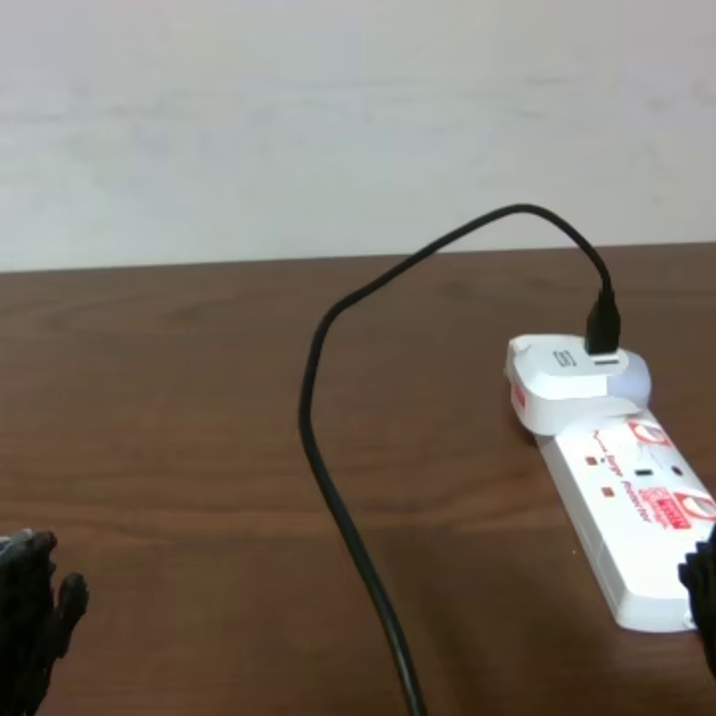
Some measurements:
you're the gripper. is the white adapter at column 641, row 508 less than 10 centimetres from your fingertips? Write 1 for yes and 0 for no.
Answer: 0
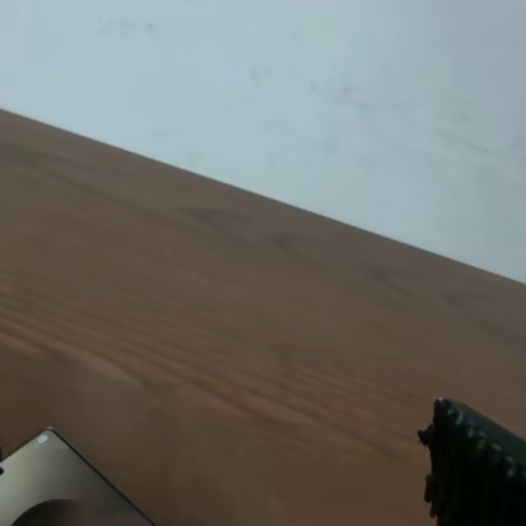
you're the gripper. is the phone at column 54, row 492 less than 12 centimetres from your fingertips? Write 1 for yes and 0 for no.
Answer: 0
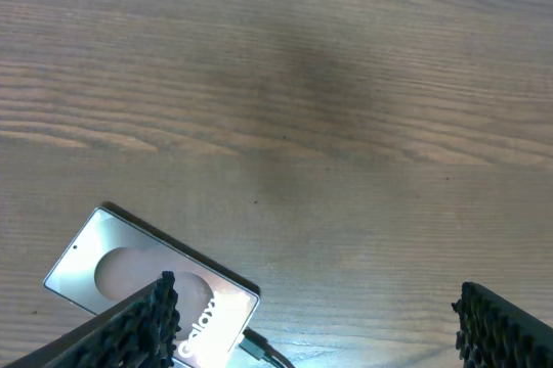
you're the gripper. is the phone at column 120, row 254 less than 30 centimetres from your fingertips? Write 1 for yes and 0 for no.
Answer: 1
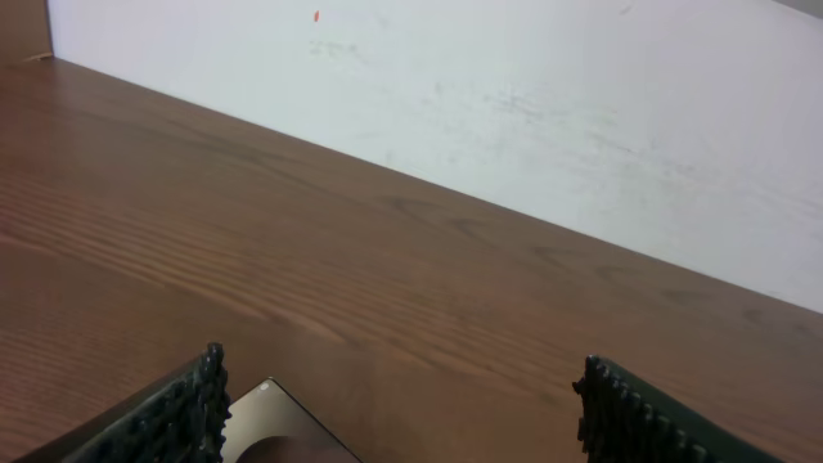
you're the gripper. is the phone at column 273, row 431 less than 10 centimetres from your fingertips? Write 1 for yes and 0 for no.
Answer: 0
